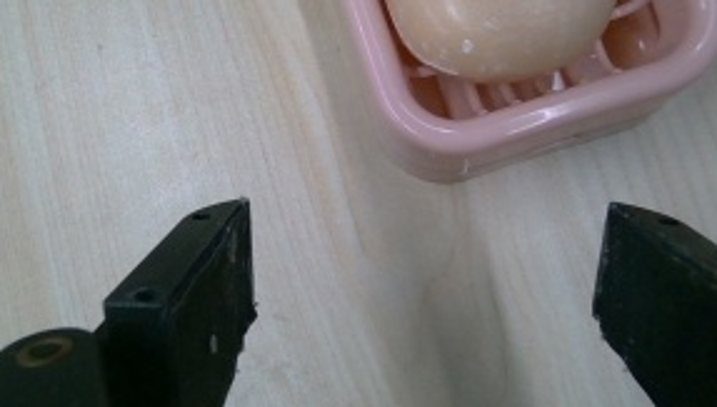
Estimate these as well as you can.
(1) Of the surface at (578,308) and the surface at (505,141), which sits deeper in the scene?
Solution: surface at (578,308)
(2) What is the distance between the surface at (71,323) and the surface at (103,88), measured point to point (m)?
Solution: 0.070
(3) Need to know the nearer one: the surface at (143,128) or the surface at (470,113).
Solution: surface at (470,113)
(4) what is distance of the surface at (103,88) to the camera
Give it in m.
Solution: 0.166
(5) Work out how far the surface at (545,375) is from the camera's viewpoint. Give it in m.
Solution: 0.147
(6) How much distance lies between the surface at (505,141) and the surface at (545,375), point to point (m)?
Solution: 0.068
